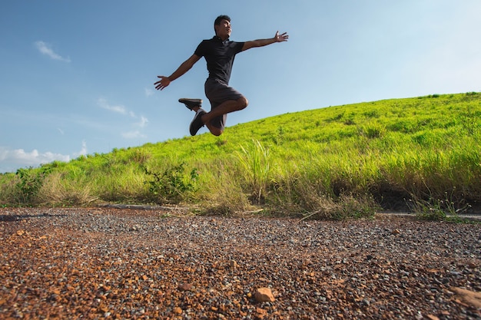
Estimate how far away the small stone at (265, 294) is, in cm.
165.0
